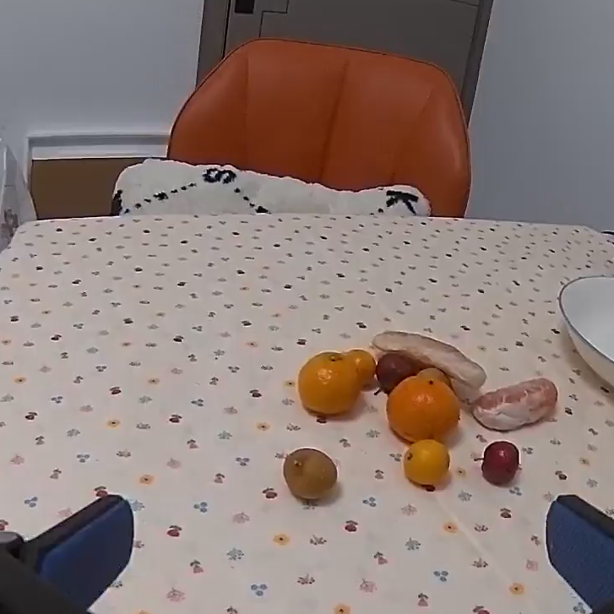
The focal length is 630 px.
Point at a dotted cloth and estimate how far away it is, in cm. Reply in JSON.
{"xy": [198, 328], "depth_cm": 44.9}
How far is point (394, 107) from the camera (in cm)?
93.2
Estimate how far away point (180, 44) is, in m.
1.58
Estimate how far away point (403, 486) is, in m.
0.34
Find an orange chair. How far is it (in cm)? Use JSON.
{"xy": [324, 125], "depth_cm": 97.3}
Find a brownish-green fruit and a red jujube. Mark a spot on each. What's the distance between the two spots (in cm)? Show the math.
Brownish-green fruit: pixel (312, 474), depth ~ 31.4 cm
Red jujube: pixel (499, 461), depth ~ 34.5 cm
Difference across the image ~ 10.4 cm
Depth difference = 34.5 - 31.4 = 3.1 cm
Straight-line distance = sqrt(difference across the image**2 + depth difference**2) = sqrt(10.4**2 + 3.1**2) = 10.9 cm
